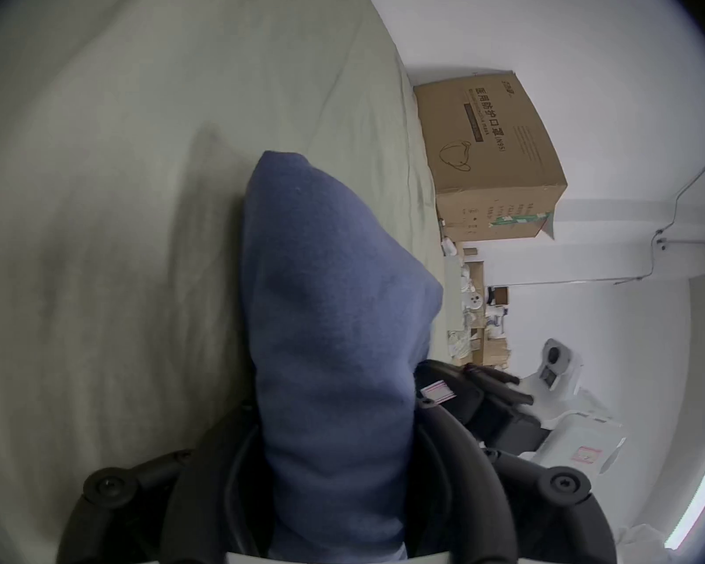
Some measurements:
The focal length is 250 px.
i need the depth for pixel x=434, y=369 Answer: 182 mm from the camera.
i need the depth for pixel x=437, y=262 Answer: 648 mm from the camera.
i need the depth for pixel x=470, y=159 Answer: 758 mm from the camera.
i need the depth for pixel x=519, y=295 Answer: 2581 mm from the camera.
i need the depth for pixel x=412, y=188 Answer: 383 mm from the camera.
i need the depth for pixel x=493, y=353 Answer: 2258 mm from the camera.
